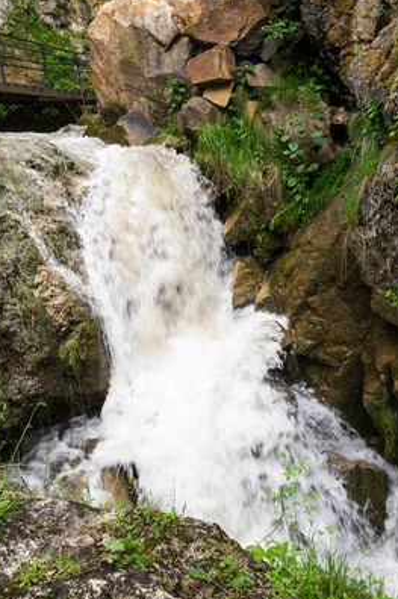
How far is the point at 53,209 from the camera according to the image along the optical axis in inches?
210

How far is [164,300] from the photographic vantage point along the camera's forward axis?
5440 mm

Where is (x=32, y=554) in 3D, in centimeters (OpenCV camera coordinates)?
(-72, 110, 170)

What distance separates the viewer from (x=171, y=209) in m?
6.03

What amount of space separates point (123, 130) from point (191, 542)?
7.47 meters

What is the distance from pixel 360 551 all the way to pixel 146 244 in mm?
4382

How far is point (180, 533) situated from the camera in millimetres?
1987

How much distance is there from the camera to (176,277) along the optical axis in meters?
5.61

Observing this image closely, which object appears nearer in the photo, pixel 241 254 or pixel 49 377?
pixel 49 377

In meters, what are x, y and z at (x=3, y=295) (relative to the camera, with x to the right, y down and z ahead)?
(-2.10, -0.03, 4.44)

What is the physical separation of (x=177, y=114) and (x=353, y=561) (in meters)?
7.08

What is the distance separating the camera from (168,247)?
5762 millimetres

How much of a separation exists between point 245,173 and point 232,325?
226 centimetres

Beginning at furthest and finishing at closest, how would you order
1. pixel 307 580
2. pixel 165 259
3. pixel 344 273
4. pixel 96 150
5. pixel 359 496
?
pixel 96 150
pixel 165 259
pixel 344 273
pixel 359 496
pixel 307 580

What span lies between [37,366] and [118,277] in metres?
1.58

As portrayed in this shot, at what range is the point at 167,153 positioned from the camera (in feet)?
22.9

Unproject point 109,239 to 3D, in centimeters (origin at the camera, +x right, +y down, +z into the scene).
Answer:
(-119, -78, 552)

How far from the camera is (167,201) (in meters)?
6.08

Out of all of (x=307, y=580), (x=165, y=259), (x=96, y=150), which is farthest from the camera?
(x=96, y=150)

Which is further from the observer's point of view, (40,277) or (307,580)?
(40,277)

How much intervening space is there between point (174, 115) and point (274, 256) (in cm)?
372

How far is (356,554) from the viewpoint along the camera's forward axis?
3.70m

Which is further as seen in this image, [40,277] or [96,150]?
[96,150]
